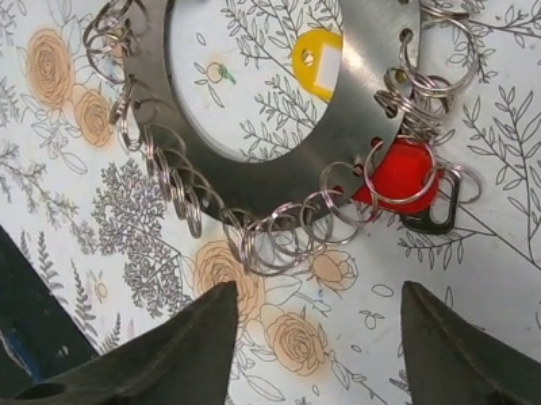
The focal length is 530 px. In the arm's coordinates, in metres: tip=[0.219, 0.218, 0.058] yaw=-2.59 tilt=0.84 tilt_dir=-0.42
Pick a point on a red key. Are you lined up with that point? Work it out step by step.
Red key: at (398, 178)
Spot straight below the gripper: (389, 257)
Offset right in the picture ≈ 0.005 m
Offset up in the picture ≈ 0.029 m
Picture right, in the arm's axes = (cos(yaw), sin(yaw)) = (cos(-2.59), sin(-2.59)) = (-0.852, -0.524)
Picture up, in the arm's axes = (-sin(yaw), cos(yaw)) = (0.524, -0.852)
Move = offset right × picture right + offset up × picture up = 0.005 × (-0.852, -0.524) + 0.029 × (0.524, -0.852) = (0.011, -0.027) m
Goal = tip + move = (0.219, 0.218) + (0.011, -0.027) = (0.230, 0.191) m
Length of the move = √(0.011² + (-0.027)²) = 0.029 m
Lined up (within 0.02 m)? 0.029 ≥ 0.02, so no
